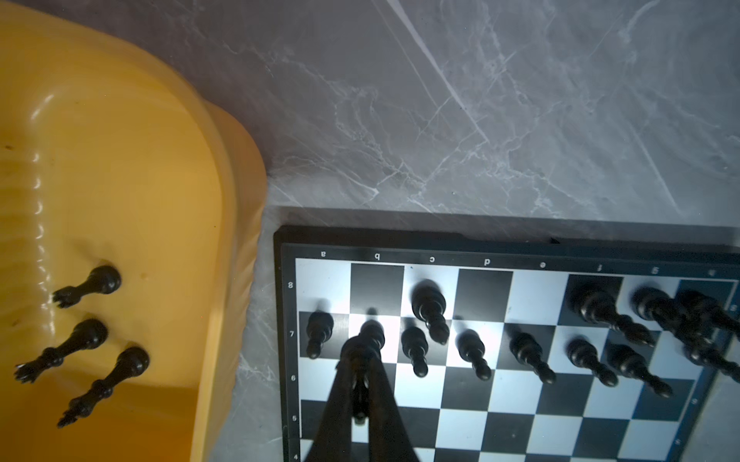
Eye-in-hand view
The point at (198, 106) lies at roughly 8.9 centimeters from the camera.
The depth of the point at (636, 223) is 15.9 centimeters.
The point at (495, 193) has a depth from the camera of 15.8 centimeters.
Relative to the camera, the point at (300, 361) sits at a depth of 17.0 centimeters.
